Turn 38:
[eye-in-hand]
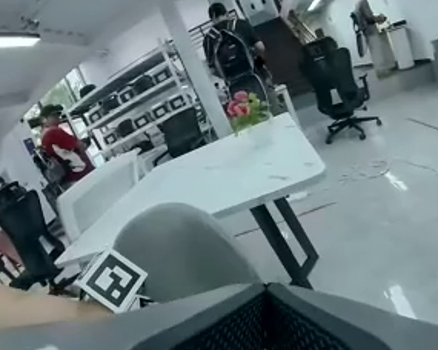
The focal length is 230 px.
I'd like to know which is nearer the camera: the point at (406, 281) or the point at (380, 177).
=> point at (406, 281)
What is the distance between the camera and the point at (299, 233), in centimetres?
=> 101
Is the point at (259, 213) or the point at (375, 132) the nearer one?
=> point at (259, 213)
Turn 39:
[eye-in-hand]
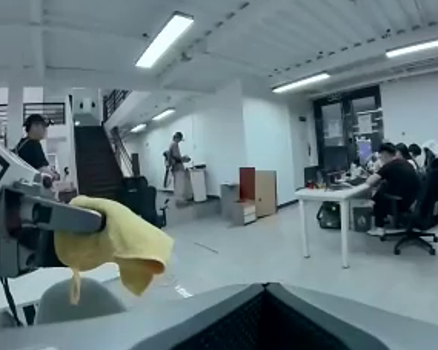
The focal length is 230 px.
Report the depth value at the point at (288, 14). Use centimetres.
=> 237
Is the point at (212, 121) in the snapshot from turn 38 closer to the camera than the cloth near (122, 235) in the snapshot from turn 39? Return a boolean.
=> false
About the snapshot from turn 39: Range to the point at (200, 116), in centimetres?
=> 535
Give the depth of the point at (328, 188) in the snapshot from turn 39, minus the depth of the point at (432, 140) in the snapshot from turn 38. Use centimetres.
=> 96
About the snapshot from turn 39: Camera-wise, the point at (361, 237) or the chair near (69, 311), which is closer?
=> chair near (69, 311)
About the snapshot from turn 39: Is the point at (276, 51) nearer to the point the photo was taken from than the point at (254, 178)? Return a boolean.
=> true
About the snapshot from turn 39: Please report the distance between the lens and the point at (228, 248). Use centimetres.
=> 306
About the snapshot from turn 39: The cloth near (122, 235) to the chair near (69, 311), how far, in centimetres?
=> 78
